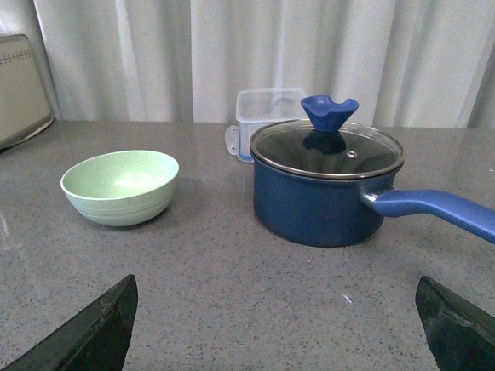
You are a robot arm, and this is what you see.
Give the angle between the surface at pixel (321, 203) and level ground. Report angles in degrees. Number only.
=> 84
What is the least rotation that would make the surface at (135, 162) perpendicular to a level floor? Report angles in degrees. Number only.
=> 19
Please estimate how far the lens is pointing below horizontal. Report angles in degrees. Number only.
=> 27
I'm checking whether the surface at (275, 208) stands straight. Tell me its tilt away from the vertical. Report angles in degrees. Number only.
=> 4
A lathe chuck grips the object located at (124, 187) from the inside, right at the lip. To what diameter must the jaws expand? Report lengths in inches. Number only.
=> 4.8
